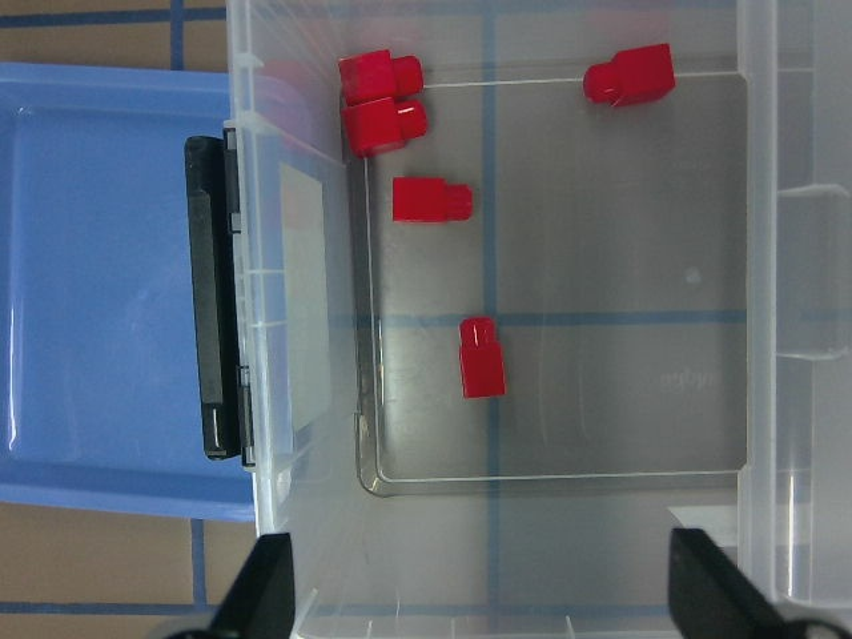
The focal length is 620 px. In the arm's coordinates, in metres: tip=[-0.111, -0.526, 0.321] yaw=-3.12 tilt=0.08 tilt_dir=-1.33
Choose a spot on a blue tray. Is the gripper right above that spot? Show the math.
Blue tray: at (99, 373)
Going straight down, the gripper lands at: (456, 381)
Error right in the picture ~ -0.283 m
Error up in the picture ~ 0.011 m
Picture right, in the arm's axes = (cos(yaw), sin(yaw)) = (cos(-3.12), sin(-3.12)) = (-1.000, -0.022)
Picture up, in the arm's axes = (-sin(yaw), cos(yaw)) = (0.022, -1.000)
Move = error right * picture right + error up * picture up = -0.283 * (-1.000, -0.022) + 0.011 * (0.022, -1.000) = (0.283, -0.005) m
Goal = tip + move = (-0.111, -0.526) + (0.283, -0.005) = (0.172, -0.531) m
Distance to move = sqrt(0.283**2 + (-0.005)**2) = 0.283 m
Lined up (within 0.02 m)? 0.283 >= 0.02, so no
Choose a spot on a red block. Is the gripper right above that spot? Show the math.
Red block: at (637, 76)
Going straight down, the gripper lands at: (456, 381)
Error right in the picture ~ 0.129 m
Error up in the picture ~ 0.214 m
Picture right, in the arm's axes = (cos(yaw), sin(yaw)) = (cos(-3.12), sin(-3.12)) = (-1.000, -0.022)
Picture up, in the arm's axes = (-sin(yaw), cos(yaw)) = (0.022, -1.000)
Move = error right * picture right + error up * picture up = 0.129 * (-1.000, -0.022) + 0.214 * (0.022, -1.000) = (-0.124, -0.217) m
Goal = tip + move = (-0.111, -0.526) + (-0.124, -0.217) = (-0.235, -0.743) m
Distance to move = sqrt((-0.124)**2 + (-0.217)**2) = 0.250 m
Lined up (within 0.02 m)? 0.250 >= 0.02, so no
